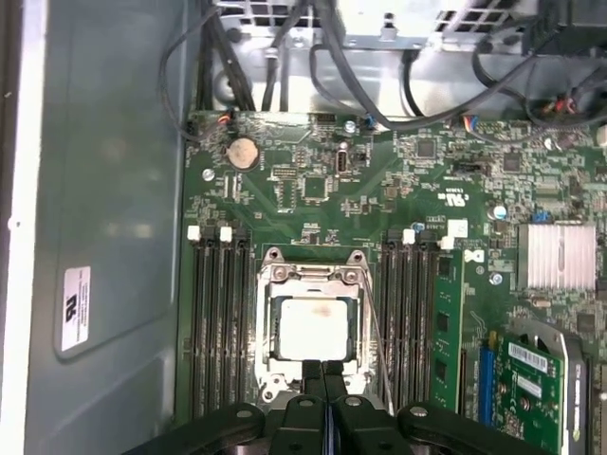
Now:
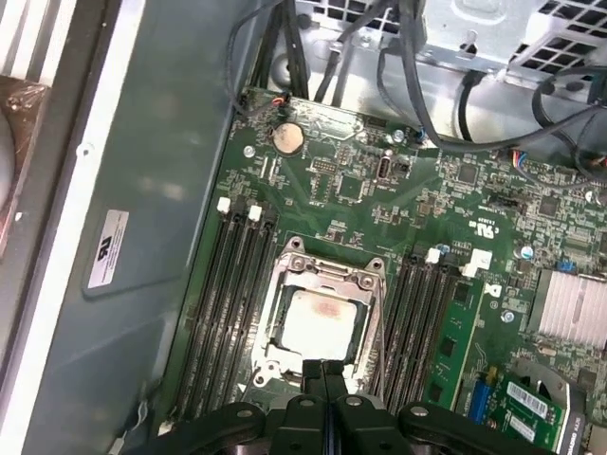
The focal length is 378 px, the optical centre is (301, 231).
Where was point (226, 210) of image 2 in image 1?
[197, 238]
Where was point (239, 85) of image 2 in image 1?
[184, 113]
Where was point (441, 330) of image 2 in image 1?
[434, 307]
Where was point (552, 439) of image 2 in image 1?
[557, 391]
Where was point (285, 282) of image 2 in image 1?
[272, 295]
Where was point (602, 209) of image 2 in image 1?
[564, 154]
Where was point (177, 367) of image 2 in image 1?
[185, 401]
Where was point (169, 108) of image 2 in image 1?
[108, 155]
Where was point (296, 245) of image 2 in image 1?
[274, 255]
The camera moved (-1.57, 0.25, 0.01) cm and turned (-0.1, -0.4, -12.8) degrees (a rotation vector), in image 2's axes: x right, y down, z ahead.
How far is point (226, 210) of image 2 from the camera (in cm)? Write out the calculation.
Match in image 1: (197, 238)
Lens distortion: small
With the camera's turn undone = (197, 238) rotated by (0.1, 0.4, 12.8) degrees = (201, 214)
Parallax in x = 201 - 226 = -25 px
Pixels from centre = 201 - 301 = -100 px
Depth = (focal length × move right - pixels from centre × move ahead) / parallax = (378 × (-1.57) - (-100) × 0.01) / (-25) = (-593.46 - (-1)) / (-25) = -592.46 / (-25) = 23.7 cm
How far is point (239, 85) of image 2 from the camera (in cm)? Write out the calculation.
Match in image 1: (184, 113)
Lens distortion: small
With the camera's turn undone = (184, 113) rotated by (0.1, 0.4, 12.8) degrees = (216, 90)
Parallax in x = 216 - 239 = -23 px
Pixels from centre = 216 - 301 = -85 px
Depth = (focal length × move right - pixels from centre × move ahead) / parallax = (378 × (-1.57) - (-85) × 0.01) / (-23) = (-593.46 - (-0.85)) / (-23) = -592.61 / (-23) = 25.8 cm
